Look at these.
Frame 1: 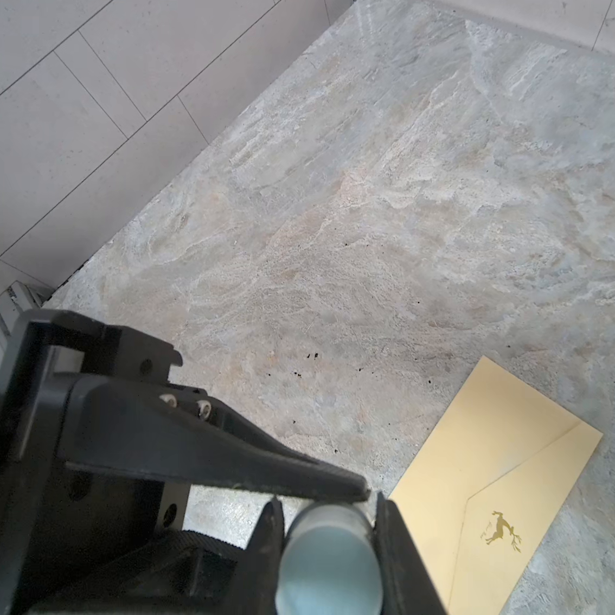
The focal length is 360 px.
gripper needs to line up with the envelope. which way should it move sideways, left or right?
Right
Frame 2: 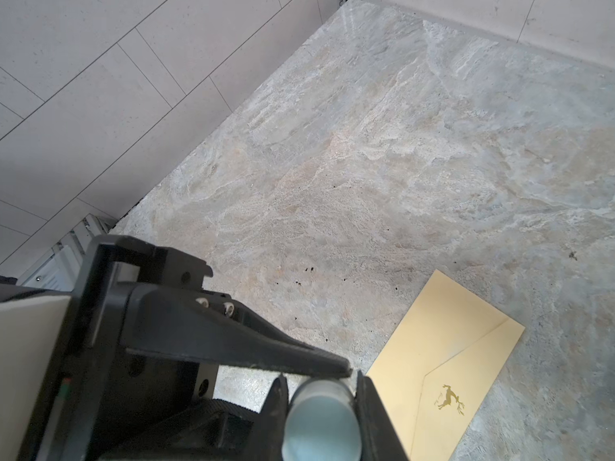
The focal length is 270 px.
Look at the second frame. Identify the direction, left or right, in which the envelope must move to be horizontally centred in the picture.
Left
